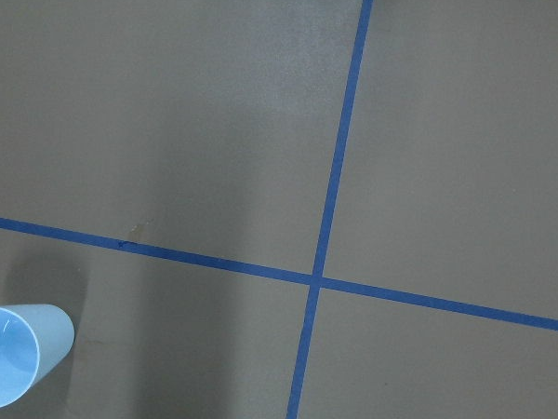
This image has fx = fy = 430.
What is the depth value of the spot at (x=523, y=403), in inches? ~16.3 inches
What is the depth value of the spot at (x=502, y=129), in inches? ~16.9 inches
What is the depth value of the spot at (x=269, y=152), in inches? ~16.7 inches
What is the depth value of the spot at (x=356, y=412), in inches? ~16.1 inches
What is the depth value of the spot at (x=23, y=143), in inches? ~16.5 inches
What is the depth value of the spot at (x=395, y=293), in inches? ~16.4 inches
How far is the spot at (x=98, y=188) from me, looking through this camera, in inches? ~16.5 inches
